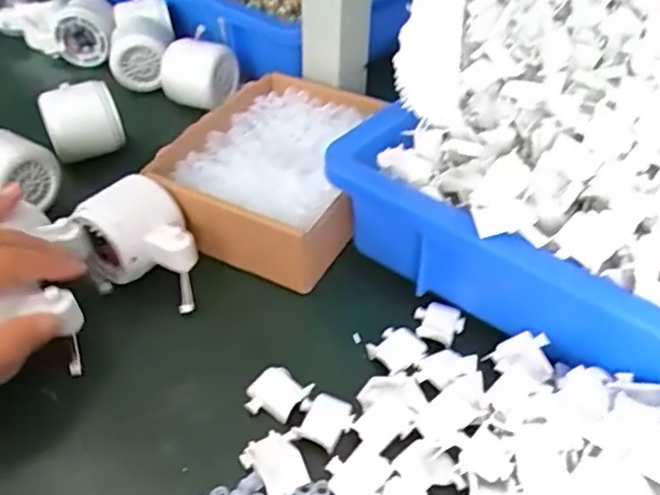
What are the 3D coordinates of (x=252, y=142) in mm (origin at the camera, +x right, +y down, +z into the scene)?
(-60, -81, 475)

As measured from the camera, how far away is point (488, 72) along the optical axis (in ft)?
1.296

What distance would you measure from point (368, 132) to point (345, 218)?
59mm

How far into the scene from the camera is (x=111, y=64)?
2.089 feet

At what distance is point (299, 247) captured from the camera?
1.246 feet

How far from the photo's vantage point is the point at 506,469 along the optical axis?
30.1 centimetres

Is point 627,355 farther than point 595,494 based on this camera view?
Yes

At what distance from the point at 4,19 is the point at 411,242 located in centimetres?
52.0

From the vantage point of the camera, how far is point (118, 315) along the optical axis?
38.4 cm

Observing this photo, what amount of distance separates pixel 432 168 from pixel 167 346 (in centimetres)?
19.9

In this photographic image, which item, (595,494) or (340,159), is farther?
(340,159)

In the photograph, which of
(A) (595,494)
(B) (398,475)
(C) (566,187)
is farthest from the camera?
(C) (566,187)

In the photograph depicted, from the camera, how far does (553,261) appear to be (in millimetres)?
321

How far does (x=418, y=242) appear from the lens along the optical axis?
0.365 meters

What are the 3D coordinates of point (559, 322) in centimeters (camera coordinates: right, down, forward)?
(12.9, 4.2, 34.5)

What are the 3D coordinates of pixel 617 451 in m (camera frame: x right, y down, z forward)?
(0.130, 0.093, 0.278)

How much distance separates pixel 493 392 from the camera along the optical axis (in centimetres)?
33.5

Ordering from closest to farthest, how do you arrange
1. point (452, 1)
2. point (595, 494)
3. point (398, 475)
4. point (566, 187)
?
1. point (595, 494)
2. point (398, 475)
3. point (566, 187)
4. point (452, 1)

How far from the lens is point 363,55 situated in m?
0.515

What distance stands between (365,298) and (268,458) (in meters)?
0.128

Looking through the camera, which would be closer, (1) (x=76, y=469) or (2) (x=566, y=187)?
(1) (x=76, y=469)

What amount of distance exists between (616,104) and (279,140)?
0.245 metres

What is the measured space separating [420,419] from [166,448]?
0.136 meters
